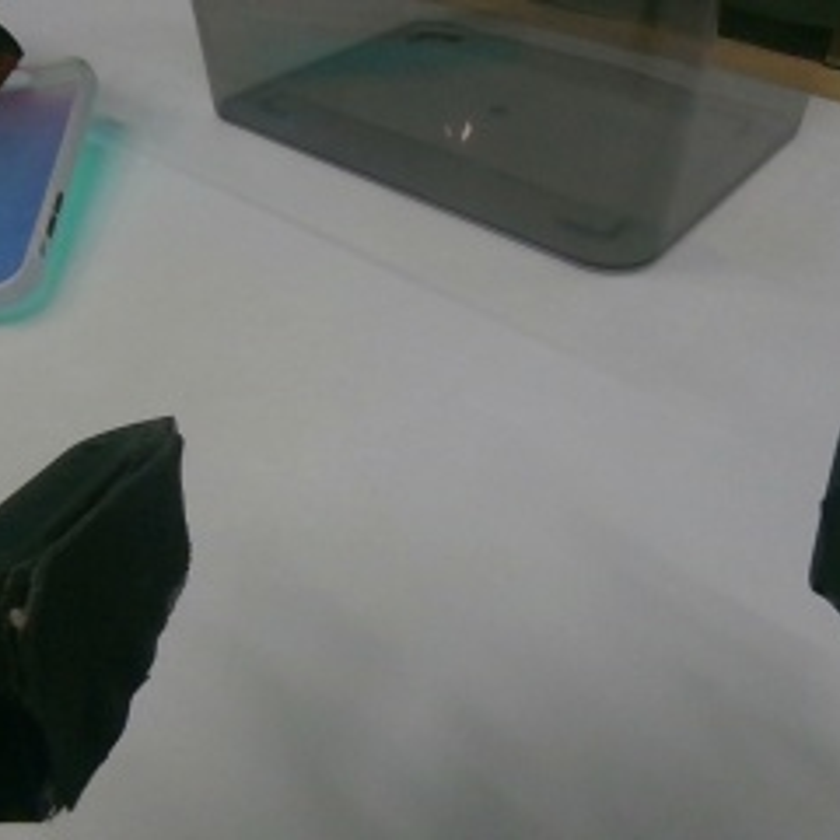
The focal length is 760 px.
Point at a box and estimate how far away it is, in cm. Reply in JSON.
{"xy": [551, 113], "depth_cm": 23.4}
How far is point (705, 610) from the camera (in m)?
0.168
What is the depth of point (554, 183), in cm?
24.8
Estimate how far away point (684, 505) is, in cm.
18.9
